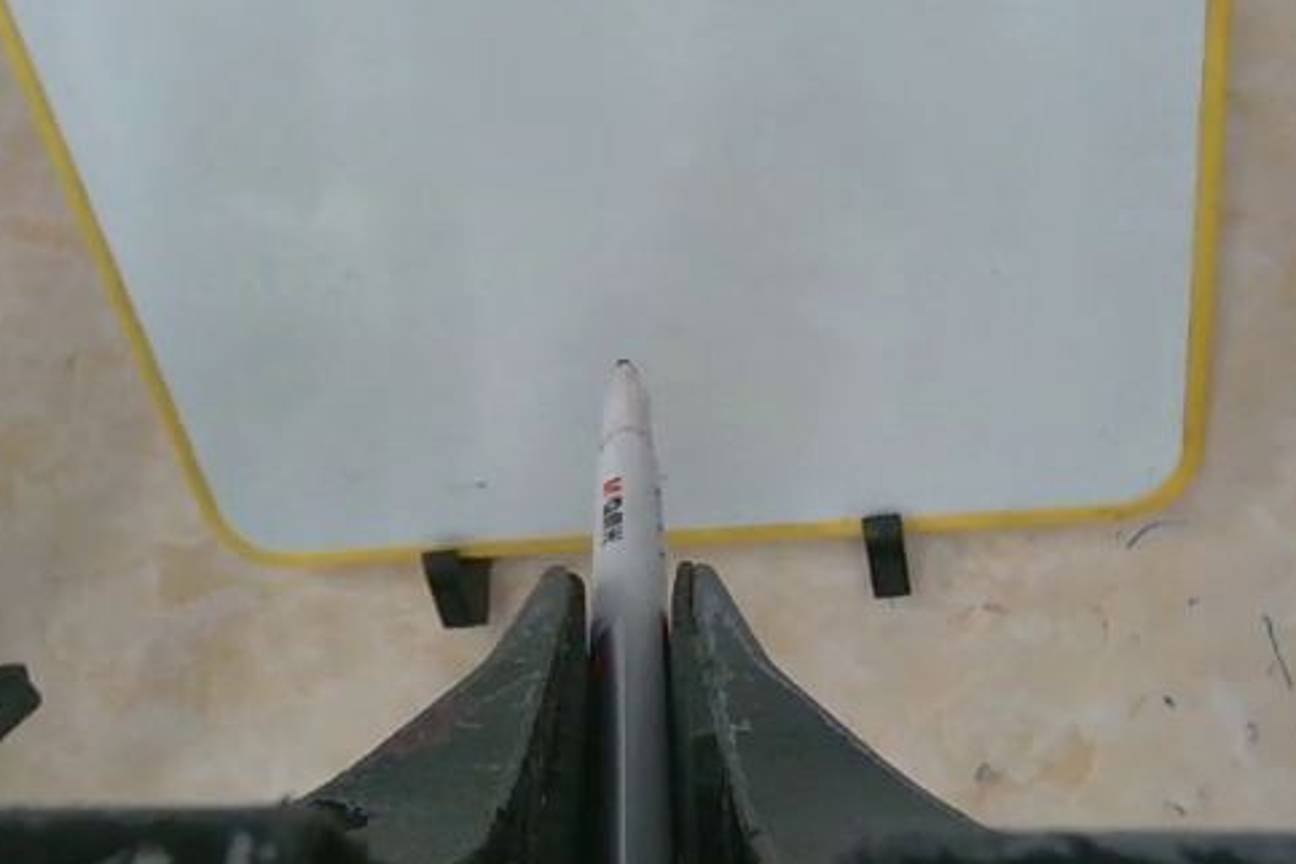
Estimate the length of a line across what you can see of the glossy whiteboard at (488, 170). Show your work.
Real size ~ 34.4 cm
Edges: (68, 170), (1211, 170)
Apparent size = 1211 - 68 = 1143 px
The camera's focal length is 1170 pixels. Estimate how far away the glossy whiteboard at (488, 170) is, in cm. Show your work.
Distance = focal length * real size / apparent size = 1170 * 34.4 / 1143 = 35.2 cm
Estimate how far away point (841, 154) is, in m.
0.332
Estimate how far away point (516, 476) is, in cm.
40.3
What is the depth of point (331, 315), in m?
0.381
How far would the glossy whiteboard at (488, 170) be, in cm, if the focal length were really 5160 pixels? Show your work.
Distance = focal length * real size / apparent size = 5160 * 34.4 / 1143 = 155.3 cm
